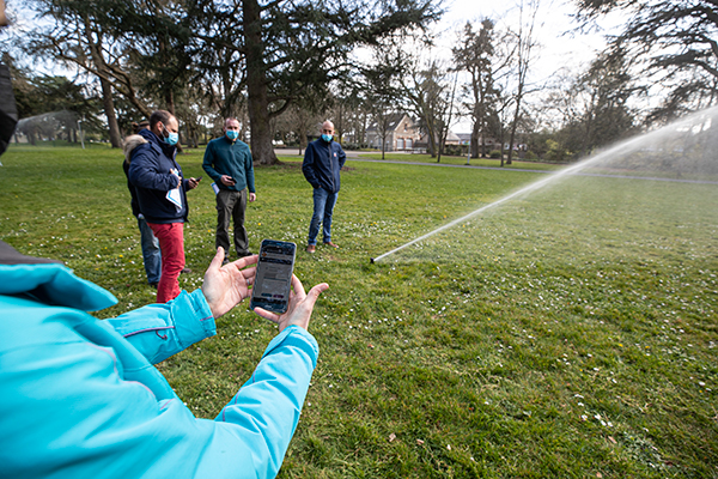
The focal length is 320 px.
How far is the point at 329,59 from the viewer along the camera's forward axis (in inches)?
703

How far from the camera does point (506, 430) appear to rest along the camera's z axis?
2.91 meters

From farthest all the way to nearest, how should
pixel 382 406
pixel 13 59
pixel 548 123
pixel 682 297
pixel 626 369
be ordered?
pixel 548 123
pixel 13 59
pixel 682 297
pixel 626 369
pixel 382 406

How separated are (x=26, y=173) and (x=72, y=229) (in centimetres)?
1381

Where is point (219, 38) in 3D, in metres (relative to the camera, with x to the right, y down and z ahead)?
(-7.96, -11.44, 18.48)

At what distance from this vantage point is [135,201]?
17.3ft

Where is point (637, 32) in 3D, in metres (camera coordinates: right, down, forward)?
(16.54, -12.27, 19.25)

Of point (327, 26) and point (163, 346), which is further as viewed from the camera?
point (327, 26)

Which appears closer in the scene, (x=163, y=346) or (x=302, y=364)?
(x=302, y=364)

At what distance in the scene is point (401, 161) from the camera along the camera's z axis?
1572 inches

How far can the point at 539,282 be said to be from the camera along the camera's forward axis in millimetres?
6117

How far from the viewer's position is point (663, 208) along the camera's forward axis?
13.8m

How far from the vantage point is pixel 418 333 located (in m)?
4.35

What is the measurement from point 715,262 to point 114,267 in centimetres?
1274

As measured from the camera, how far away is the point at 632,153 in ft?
102

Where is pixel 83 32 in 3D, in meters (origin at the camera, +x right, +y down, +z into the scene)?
(-15.96, -11.94, 18.73)

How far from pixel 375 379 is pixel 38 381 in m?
3.26

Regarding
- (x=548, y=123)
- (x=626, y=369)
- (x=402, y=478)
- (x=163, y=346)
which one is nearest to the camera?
(x=163, y=346)

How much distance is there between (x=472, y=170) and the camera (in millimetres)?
30500

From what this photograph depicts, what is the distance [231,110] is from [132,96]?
672 cm

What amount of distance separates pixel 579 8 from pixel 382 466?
2592 cm

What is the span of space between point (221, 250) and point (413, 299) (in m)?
3.81

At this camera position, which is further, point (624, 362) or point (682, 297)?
point (682, 297)
